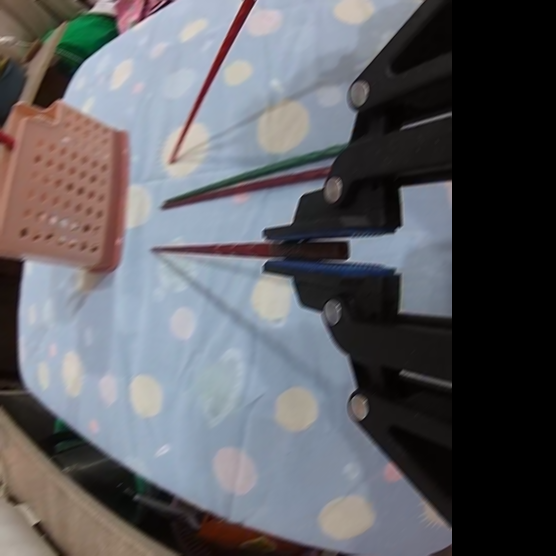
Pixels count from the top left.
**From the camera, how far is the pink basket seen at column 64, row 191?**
27.4 centimetres

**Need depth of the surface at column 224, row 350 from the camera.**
25.5 centimetres

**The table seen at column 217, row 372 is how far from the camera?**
25.6 centimetres

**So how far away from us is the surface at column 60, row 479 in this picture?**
27.0 centimetres

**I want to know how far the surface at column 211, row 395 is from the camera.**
25.6 centimetres

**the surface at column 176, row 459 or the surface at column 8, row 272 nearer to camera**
The surface at column 176, row 459

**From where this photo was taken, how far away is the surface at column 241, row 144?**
26.7 centimetres

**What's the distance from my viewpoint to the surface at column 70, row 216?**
28.3 centimetres

